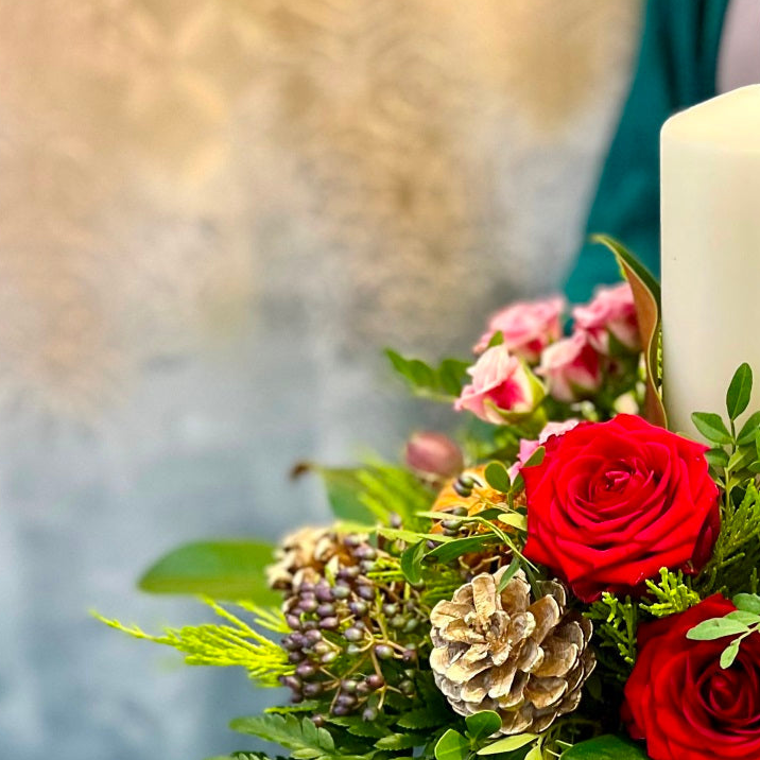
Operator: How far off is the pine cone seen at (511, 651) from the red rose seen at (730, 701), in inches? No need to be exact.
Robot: 3
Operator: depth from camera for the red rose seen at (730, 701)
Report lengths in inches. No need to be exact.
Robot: 23
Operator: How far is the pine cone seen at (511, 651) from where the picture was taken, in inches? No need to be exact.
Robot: 24
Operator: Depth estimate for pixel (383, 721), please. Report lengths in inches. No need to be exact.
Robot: 26
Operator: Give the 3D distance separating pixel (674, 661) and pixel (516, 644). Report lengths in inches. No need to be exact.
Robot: 2
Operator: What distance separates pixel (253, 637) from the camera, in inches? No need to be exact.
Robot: 27
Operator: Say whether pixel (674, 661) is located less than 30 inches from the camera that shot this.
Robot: yes
